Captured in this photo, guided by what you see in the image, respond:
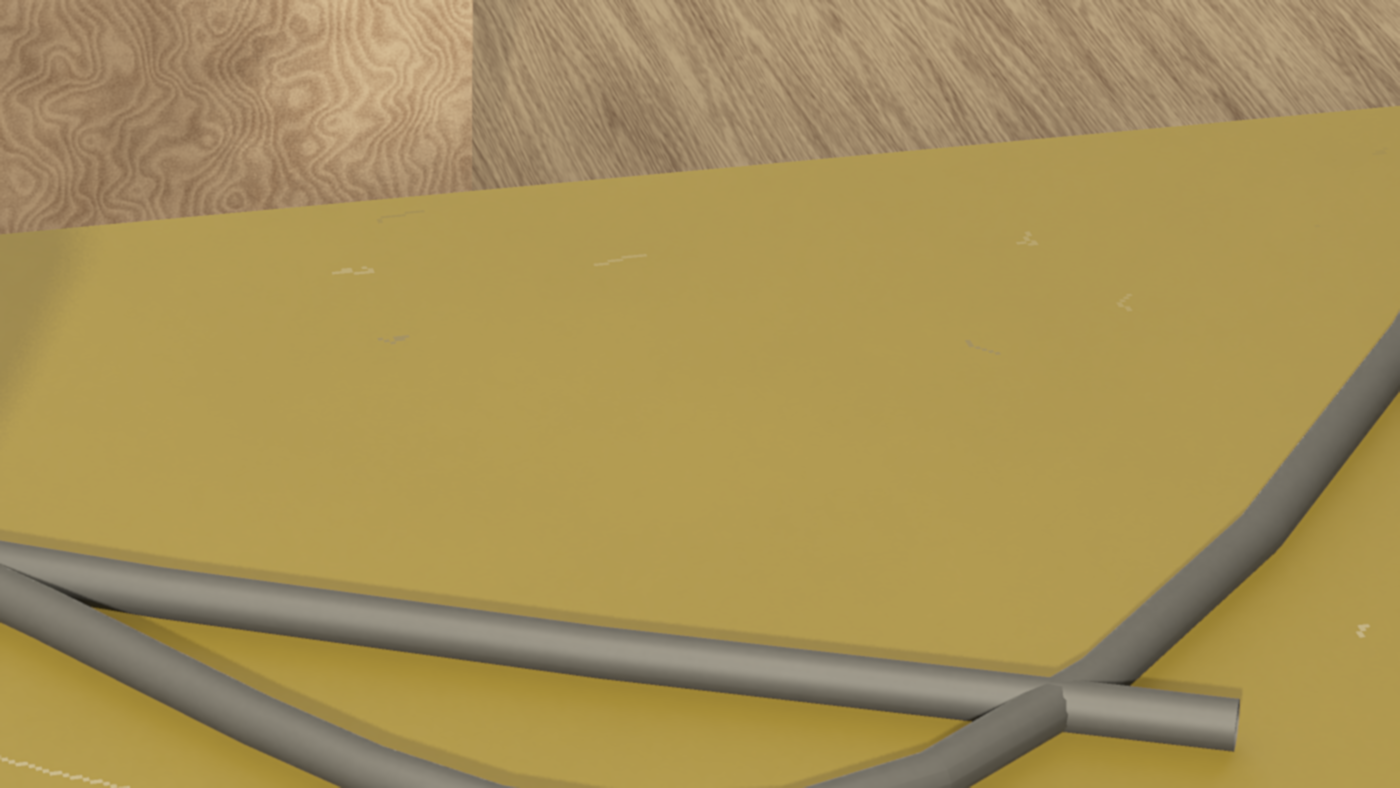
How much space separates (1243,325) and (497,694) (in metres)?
0.141

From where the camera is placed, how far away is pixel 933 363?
745mm

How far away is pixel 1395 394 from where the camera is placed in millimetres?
734

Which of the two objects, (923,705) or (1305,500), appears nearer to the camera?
(923,705)

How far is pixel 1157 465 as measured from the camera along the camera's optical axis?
0.721 meters

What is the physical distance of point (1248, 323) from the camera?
758mm

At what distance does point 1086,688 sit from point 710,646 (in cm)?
4.5

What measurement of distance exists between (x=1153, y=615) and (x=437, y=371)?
116mm

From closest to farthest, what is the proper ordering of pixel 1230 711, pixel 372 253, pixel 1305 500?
1. pixel 1230 711
2. pixel 1305 500
3. pixel 372 253

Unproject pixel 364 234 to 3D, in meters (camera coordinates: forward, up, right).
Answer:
(0.776, 0.022, -0.047)

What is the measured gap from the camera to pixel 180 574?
67.8 centimetres

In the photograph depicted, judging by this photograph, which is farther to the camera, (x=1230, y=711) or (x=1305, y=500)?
(x=1305, y=500)

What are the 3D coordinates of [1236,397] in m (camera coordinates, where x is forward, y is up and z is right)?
(0.739, 0.000, 0.071)

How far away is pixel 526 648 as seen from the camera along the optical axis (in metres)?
0.668

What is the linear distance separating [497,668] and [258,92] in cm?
201.8

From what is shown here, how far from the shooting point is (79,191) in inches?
105.24

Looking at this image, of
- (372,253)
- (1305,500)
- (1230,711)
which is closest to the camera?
(1230,711)

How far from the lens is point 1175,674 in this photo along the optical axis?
2.212ft

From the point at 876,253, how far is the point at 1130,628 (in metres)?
0.117

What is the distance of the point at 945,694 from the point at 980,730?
12 mm

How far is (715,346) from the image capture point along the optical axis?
748 millimetres

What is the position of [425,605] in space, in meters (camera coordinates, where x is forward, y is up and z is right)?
(0.672, -0.026, -0.033)
